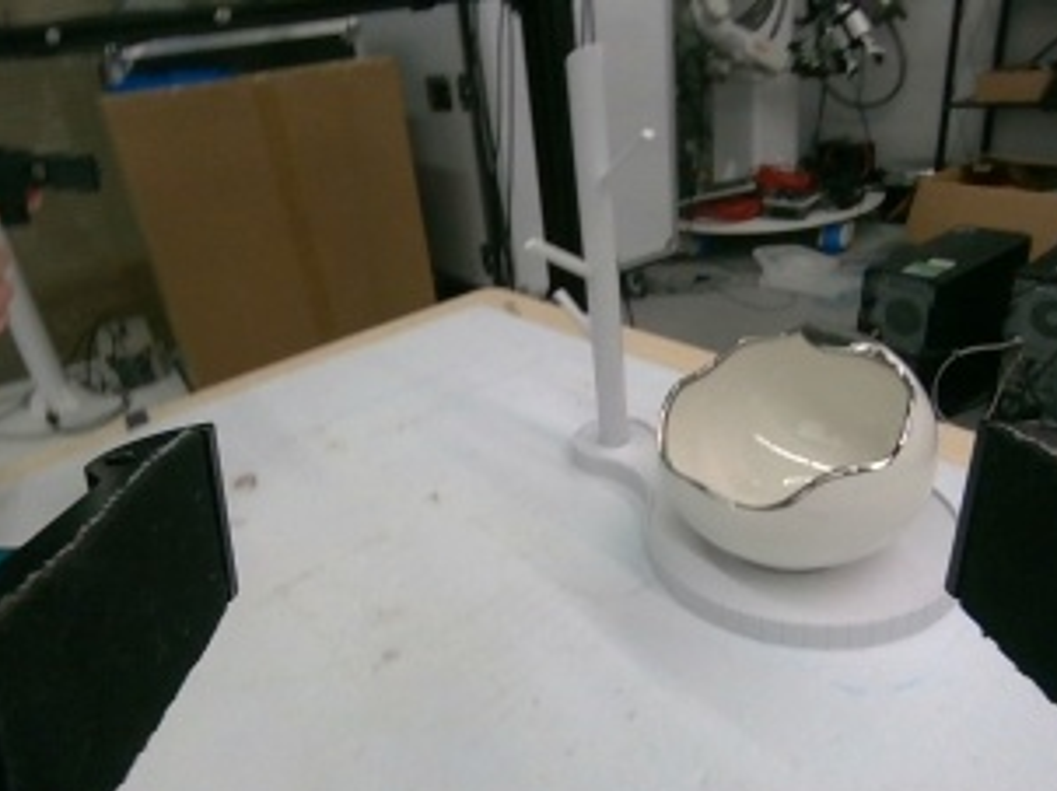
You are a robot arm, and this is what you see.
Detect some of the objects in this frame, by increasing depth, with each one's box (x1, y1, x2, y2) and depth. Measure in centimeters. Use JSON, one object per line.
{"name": "white ceramic bowl", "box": [658, 332, 938, 570], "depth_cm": 41.6}
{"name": "black computer case", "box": [858, 228, 1029, 416], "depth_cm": 157.3}
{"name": "cardboard box", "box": [102, 56, 434, 385], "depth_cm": 195.8}
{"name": "cardboard box", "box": [973, 70, 1054, 105], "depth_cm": 266.3}

